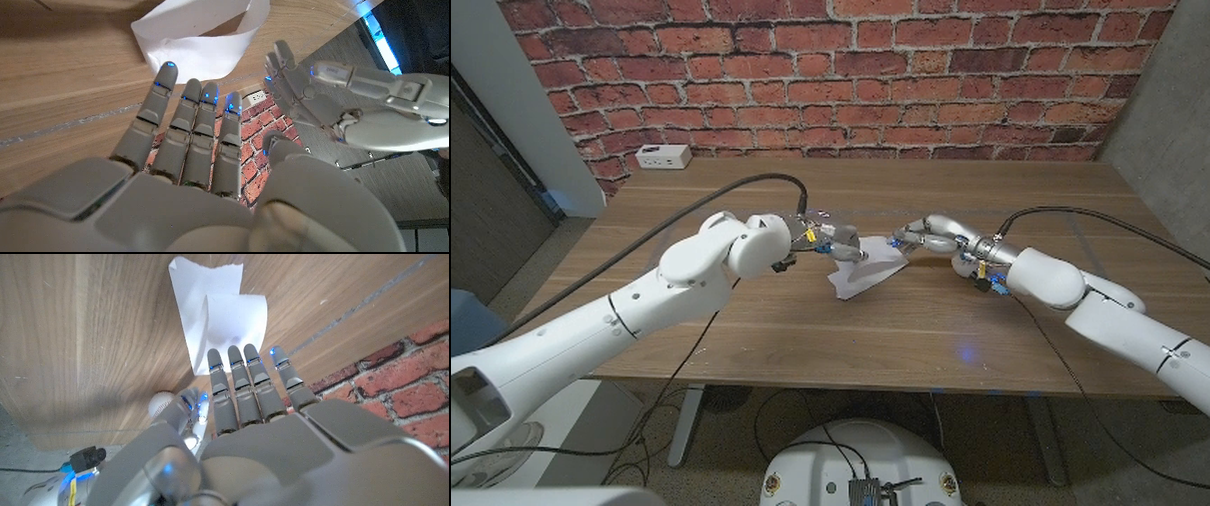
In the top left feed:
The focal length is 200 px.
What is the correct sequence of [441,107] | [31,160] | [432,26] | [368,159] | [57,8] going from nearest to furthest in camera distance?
[57,8] < [441,107] < [31,160] < [432,26] < [368,159]

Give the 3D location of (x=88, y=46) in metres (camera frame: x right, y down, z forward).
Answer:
(-0.117, -0.063, 0.174)

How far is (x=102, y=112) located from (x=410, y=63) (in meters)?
2.11

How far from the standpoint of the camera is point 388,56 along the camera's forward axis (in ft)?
5.62

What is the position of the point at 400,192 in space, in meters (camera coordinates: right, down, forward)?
(1.558, 0.554, 1.782)

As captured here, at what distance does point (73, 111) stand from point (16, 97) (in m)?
0.07

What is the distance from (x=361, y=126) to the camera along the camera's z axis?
19.0 centimetres

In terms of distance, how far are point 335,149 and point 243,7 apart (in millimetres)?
2140

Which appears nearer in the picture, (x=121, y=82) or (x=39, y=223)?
(x=39, y=223)

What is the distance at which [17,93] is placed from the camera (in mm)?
176

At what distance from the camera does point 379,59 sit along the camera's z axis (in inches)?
68.60

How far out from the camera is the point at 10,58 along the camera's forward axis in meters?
0.14

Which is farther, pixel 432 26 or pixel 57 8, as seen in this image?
pixel 432 26

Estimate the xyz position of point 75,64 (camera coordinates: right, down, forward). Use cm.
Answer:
(-13.6, -5.1, 18.3)

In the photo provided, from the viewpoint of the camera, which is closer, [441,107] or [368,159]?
[441,107]

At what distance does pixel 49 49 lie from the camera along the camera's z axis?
0.16m

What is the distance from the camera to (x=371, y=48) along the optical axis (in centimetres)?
175.4

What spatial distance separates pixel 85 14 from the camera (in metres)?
0.15

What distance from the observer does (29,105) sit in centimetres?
19.6

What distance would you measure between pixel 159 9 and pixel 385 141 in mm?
231

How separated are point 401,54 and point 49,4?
2138mm

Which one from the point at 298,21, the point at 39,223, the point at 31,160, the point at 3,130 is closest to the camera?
the point at 39,223

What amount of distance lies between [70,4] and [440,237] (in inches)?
97.03
